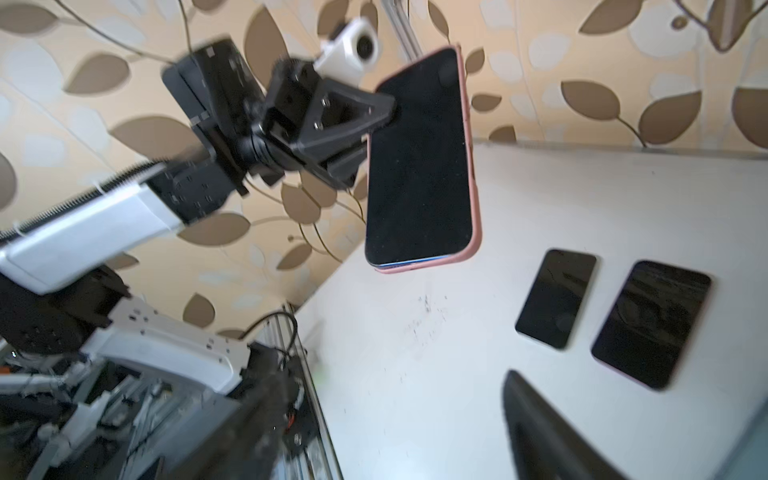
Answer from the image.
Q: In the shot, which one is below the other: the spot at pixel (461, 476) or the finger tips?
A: the spot at pixel (461, 476)
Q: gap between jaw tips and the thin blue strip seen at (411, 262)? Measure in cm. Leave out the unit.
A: 7.1
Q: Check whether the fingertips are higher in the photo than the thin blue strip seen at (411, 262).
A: no
